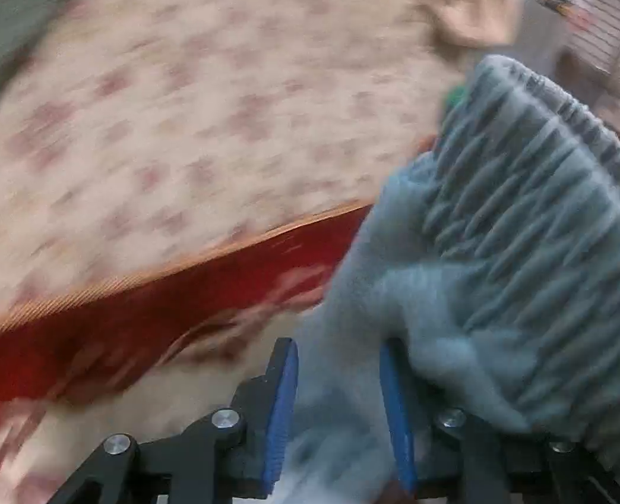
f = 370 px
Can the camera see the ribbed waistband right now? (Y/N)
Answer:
Y.
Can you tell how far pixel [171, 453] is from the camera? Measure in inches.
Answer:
Looks like 2.7 in.
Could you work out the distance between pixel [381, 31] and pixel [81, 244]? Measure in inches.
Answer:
Roughly 22.9 in.
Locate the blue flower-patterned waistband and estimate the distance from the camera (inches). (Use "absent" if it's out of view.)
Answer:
absent
